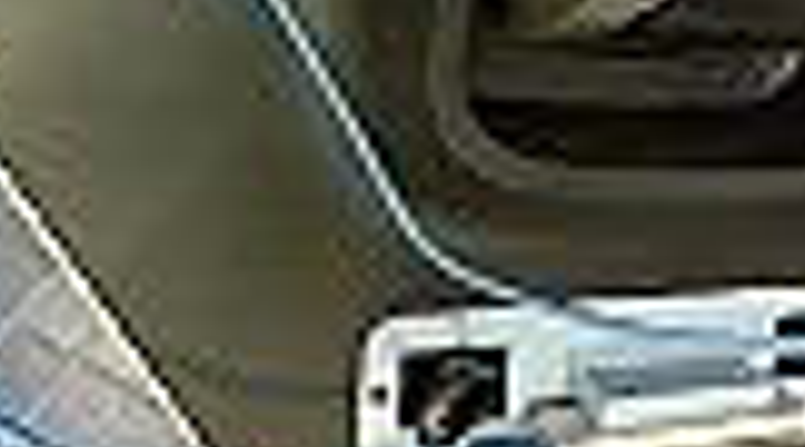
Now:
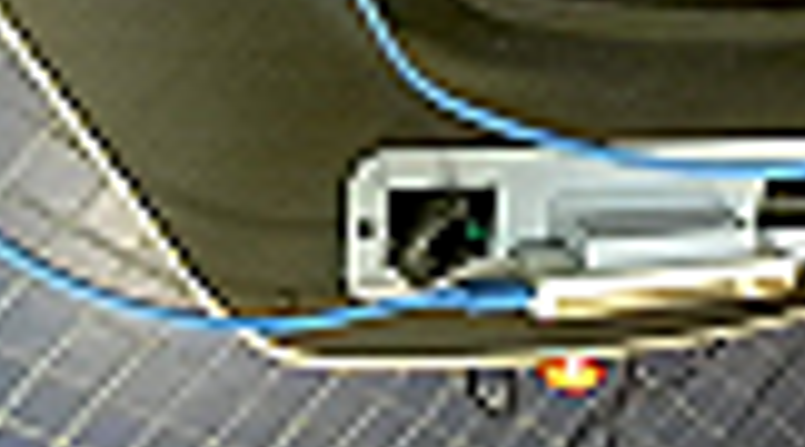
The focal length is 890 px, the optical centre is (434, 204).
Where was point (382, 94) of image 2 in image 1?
[392, 259]
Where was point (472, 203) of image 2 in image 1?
[484, 361]
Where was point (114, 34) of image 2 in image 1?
[130, 214]
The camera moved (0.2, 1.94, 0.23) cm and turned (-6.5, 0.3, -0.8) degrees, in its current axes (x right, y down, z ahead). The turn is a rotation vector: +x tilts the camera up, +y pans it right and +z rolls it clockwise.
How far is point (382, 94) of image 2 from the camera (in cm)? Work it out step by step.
In image 1: (392, 259)
Lens distortion: small
Without the rotation = (392, 259) rotated by (6.5, -0.3, 0.8) degrees = (387, 157)
Parallax in y = 157 - 94 = 63 px
Pixels from centre = 157 - 204 = -47 px
Depth = (focal length * move down - pixels from centre * move ahead) / parallax = (890 * 1.94 - (-47) * 0.23) / 63 = (1726.6 - (-10.81)) / 63 = 1737.41 / 63 = 27.6 cm
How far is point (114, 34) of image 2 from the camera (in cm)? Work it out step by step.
In image 1: (130, 214)
Lens distortion: small
Without the rotation = (130, 214) rotated by (6.5, -0.3, 0.8) degrees = (124, 108)
Parallax in y = 108 - 34 = 74 px
Pixels from centre = 108 - 204 = -96 px
Depth = (focal length * move down - pixels from centre * move ahead) / parallax = (890 * 1.94 - (-96) * 0.23) / 74 = (1726.6 - (-22.08)) / 74 = 1748.68 / 74 = 23.6 cm
